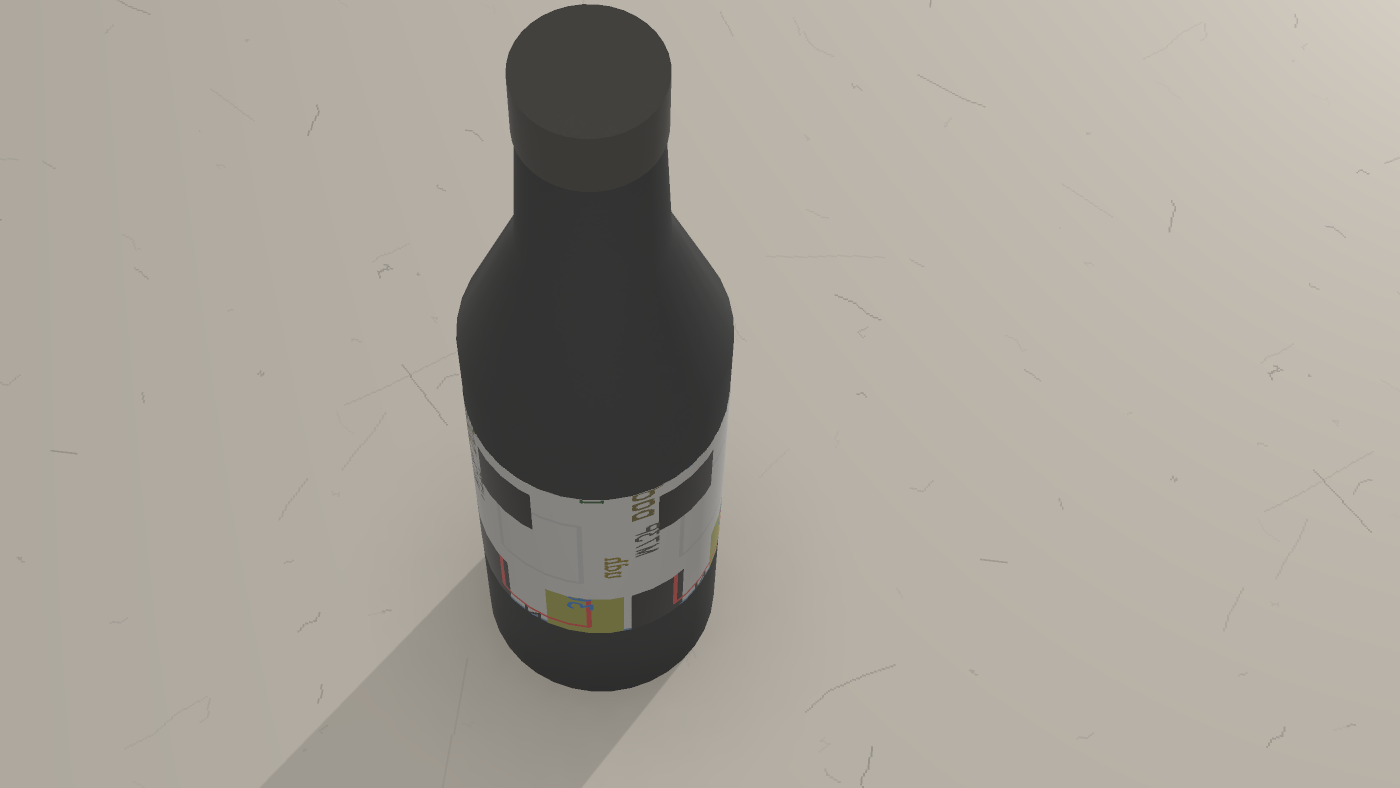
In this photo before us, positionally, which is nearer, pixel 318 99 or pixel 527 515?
pixel 527 515

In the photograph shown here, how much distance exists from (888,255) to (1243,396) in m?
0.109

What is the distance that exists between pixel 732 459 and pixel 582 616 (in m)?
0.093

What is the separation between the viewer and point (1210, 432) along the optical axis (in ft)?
2.125

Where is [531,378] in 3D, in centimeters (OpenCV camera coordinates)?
(-3.5, -0.3, 47.5)

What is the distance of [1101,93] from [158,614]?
1.042 feet

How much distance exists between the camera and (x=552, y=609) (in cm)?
56.3

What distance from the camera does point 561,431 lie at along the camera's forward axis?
482 millimetres

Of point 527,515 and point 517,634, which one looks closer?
point 527,515

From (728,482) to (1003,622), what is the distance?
0.275 ft

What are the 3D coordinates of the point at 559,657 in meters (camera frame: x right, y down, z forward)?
(-0.036, 0.067, 0.590)

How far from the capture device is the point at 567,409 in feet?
1.566

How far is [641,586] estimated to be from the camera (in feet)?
1.807

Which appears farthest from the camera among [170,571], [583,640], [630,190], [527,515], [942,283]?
[942,283]

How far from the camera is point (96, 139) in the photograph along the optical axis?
0.685 metres

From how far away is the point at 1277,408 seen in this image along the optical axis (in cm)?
65.2

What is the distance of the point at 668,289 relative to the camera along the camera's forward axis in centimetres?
46.6
